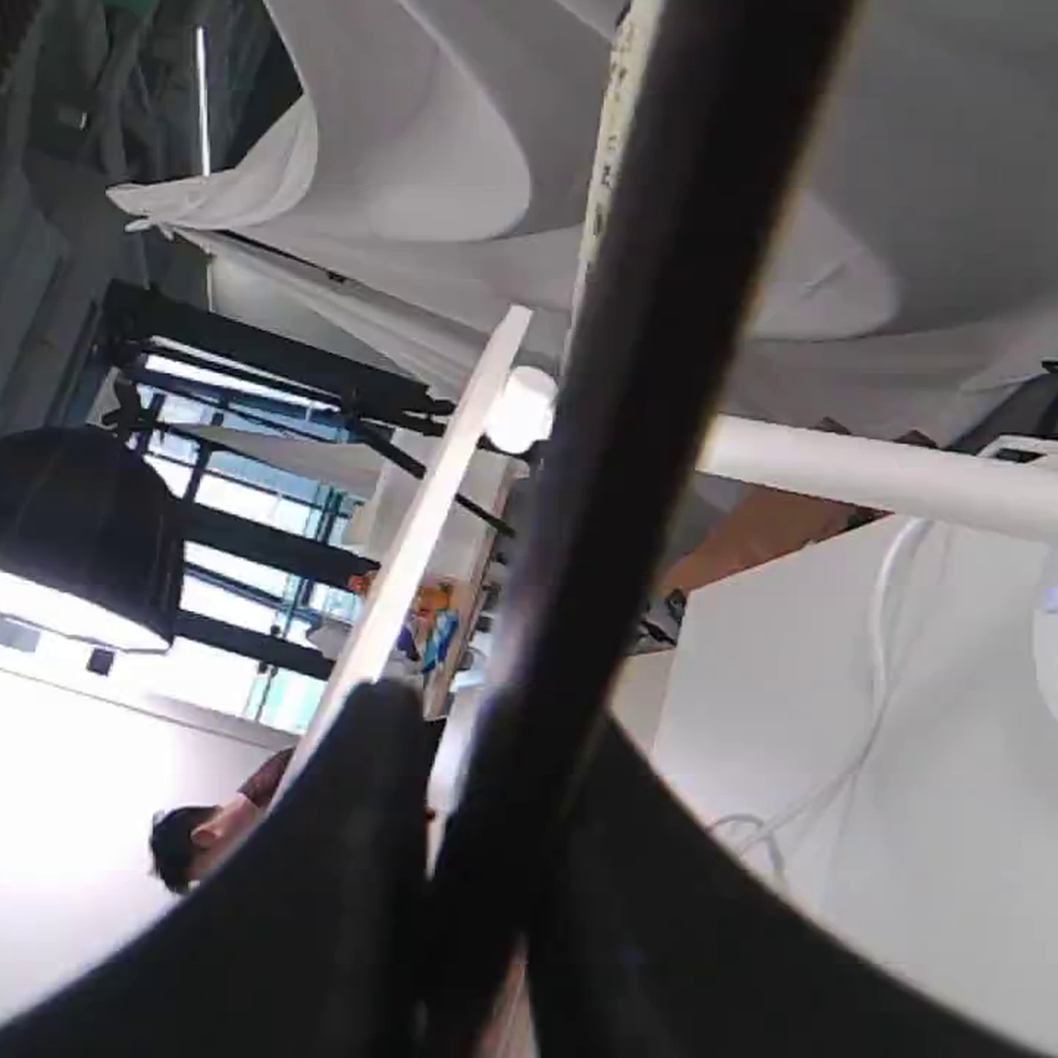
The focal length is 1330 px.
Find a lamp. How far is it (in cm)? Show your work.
Pixel: (43, 538)
Edge pixels: (24, 623), (84, 428)
Size in the image = sqrt((84 - 24)^2 + (623 - 428)^2) = 204 px
Physical size: about 54.5 cm
Distance from the camera = focal length * physical size / size in the image = 1330 * 54.5 / 204 = 355.3 cm
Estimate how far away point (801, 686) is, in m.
0.945
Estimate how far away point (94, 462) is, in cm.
357.2
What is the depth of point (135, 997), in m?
0.066
